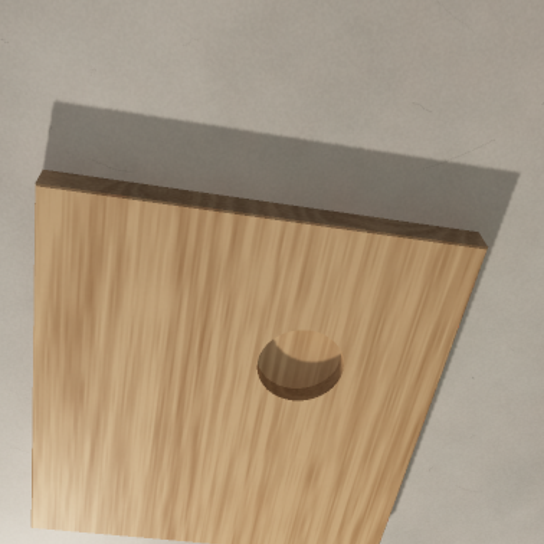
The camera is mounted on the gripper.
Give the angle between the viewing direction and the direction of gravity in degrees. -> 29
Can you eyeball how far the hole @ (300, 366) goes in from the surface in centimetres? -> 0.6
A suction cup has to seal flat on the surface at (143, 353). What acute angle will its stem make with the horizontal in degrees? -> 90
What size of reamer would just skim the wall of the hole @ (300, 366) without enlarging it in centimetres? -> 2.4
